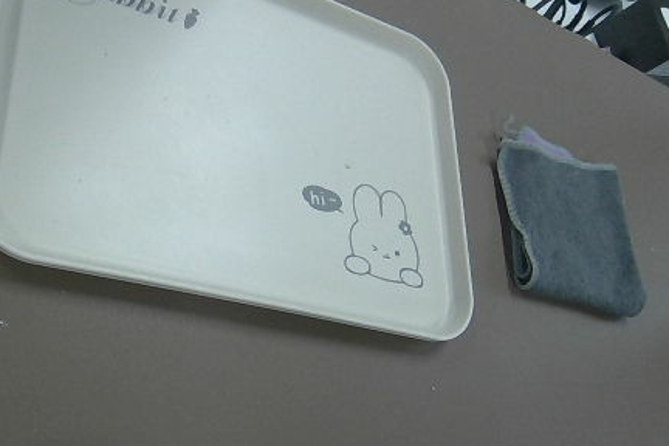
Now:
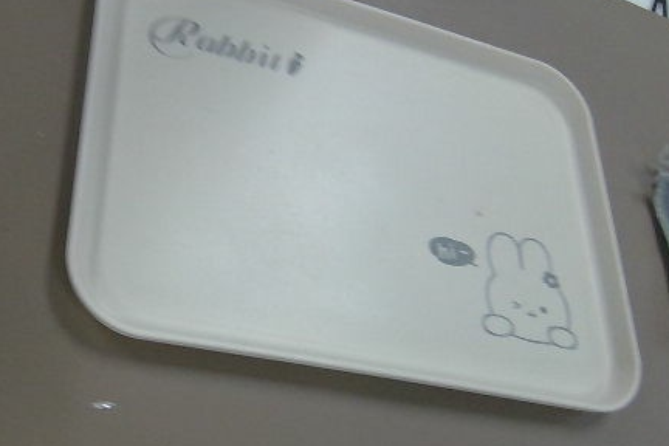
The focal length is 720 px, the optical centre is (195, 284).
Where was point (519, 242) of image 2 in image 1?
[381, 194]
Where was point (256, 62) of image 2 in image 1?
[154, 14]
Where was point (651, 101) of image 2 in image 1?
[502, 77]
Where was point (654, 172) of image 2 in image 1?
[499, 138]
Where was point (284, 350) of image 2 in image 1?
[169, 278]
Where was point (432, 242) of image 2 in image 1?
[306, 189]
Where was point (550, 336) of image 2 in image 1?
[401, 276]
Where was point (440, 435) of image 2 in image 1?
[302, 357]
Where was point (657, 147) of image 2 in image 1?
[504, 118]
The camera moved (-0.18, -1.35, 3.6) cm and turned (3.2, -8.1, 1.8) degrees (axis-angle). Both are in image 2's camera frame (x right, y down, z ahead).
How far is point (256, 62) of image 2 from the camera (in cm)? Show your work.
Same point in image 1: (154, 14)
Lens distortion: small
Corrected for the turn = (154, 14) rotated by (-3.2, 8.1, -1.8) degrees = (248, 59)
Parallax in x = 248 − 256 = -8 px, too small to triangulate
Depth ≈ 39.4 cm
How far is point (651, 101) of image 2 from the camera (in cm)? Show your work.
Same point in image 1: (502, 77)
Lens distortion: small
Corrected for the turn = (502, 77) rotated by (-3.2, 8.1, -1.8) degrees = (618, 95)
Parallax in x = 618 − 651 = -33 px
Pixels from centre = 618 − 195 = 423 px
Depth = (focal length × move right − pixels from centre × move ahead) / parallax = (720 × (-0.18) − 423 × 3.6) / (-33) = (-129.6 − 1522.8) / (-33) = -1652.4 / (-33) = 50.1 cm
